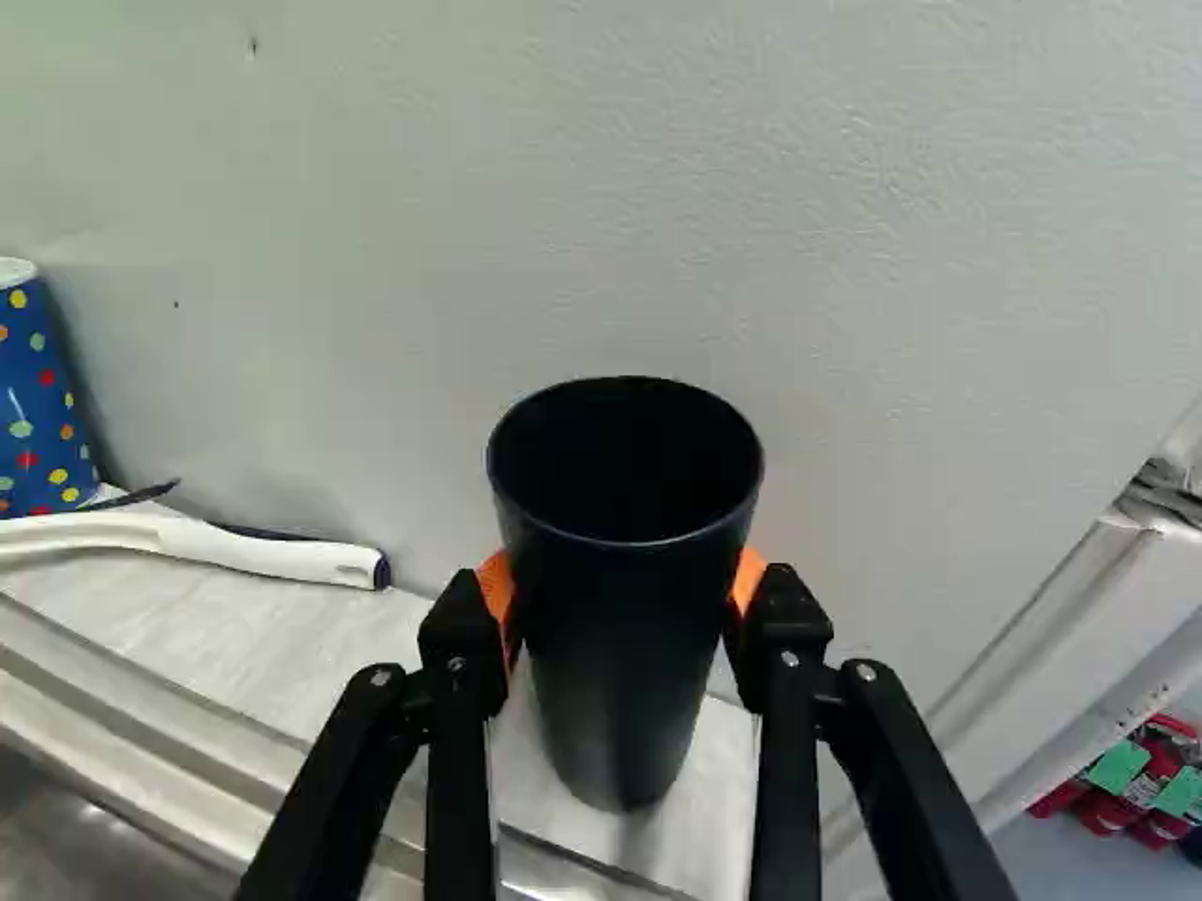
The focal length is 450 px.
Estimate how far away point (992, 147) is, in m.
0.124
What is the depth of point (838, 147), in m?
0.133
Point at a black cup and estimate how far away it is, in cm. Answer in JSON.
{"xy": [624, 477], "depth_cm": 16.3}
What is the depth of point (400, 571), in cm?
27.8
